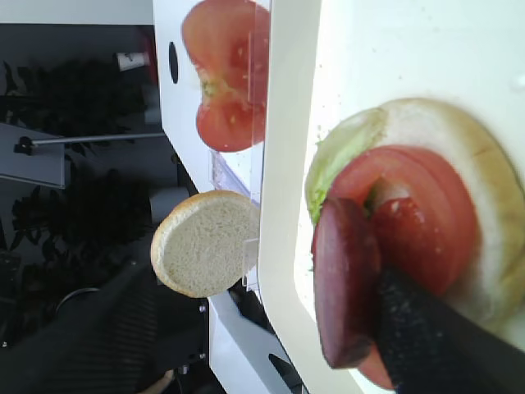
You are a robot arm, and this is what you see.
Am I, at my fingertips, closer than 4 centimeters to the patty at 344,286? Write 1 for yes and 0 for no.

1

